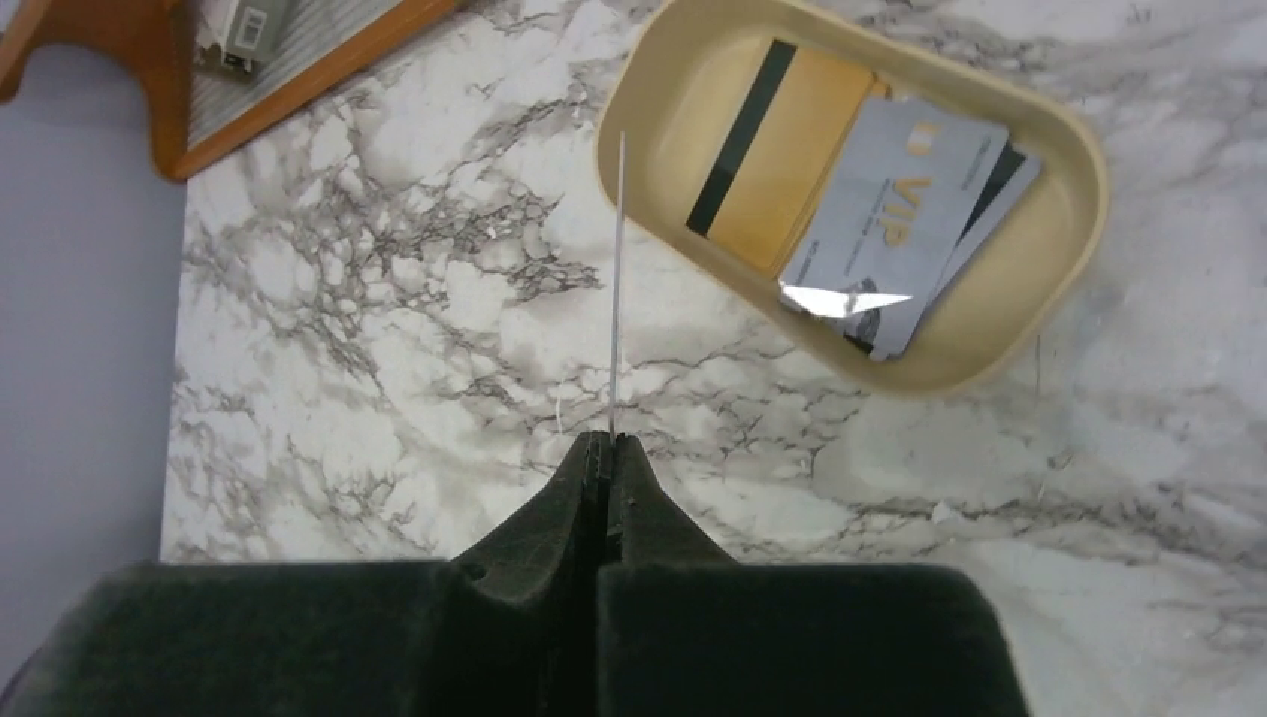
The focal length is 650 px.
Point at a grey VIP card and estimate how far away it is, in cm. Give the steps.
Position in the image: (921, 153)
Edges: (836, 329), (940, 109)
Apparent span = sqrt((940 - 836)**2 + (329 - 109)**2) = 243 px
True span ~ 8.7 cm
Depth = focal length * true span / apparent span = 650 * 8.7 / 243 = 23.3 cm
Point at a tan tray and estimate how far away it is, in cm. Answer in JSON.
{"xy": [674, 100], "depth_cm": 29.4}
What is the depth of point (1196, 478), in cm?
19.8
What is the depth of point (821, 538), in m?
0.268
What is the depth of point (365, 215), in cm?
46.1
